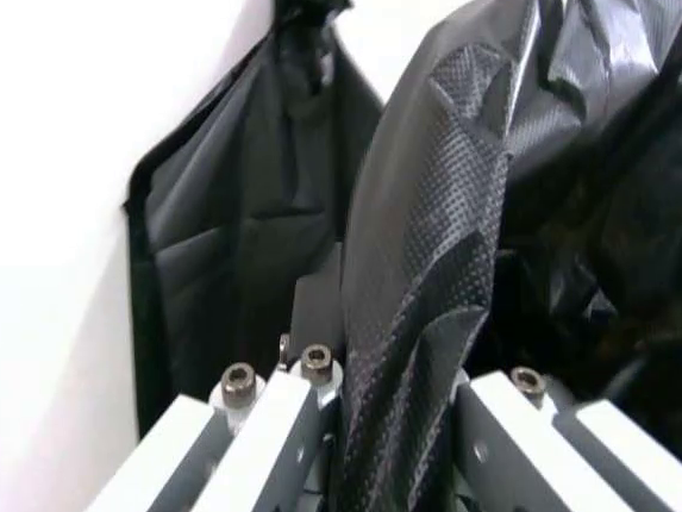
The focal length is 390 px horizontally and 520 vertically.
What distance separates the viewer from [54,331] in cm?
26.9

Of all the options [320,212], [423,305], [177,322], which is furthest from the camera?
[320,212]

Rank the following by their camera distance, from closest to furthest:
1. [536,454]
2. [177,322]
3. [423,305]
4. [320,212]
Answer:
[536,454], [423,305], [177,322], [320,212]

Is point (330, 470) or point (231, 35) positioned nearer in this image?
point (330, 470)

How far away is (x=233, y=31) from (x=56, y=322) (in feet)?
0.711

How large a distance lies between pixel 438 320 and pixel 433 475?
0.026 meters

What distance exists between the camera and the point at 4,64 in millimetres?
236

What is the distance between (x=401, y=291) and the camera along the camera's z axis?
0.093m

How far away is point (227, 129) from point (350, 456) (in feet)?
0.769

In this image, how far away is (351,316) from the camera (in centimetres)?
10.3

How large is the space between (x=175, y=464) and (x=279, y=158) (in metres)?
0.256

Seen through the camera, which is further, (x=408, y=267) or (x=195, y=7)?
(x=195, y=7)

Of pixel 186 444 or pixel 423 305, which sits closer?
pixel 186 444

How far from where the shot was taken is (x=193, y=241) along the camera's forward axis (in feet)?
0.863

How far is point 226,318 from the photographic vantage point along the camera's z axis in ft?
0.952

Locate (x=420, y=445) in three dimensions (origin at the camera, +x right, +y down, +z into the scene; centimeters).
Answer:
(1.8, 3.2, 8.6)

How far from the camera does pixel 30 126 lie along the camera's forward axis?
0.812 feet

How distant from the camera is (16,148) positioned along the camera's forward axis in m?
0.245

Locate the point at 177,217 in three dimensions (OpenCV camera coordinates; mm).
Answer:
(-109, -19, 254)

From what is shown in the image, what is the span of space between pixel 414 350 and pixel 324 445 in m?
0.028

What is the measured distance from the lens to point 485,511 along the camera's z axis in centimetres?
8.2

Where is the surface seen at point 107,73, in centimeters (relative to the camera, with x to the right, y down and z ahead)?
(-16.7, -9.8, 26.9)

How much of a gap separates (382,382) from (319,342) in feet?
0.075
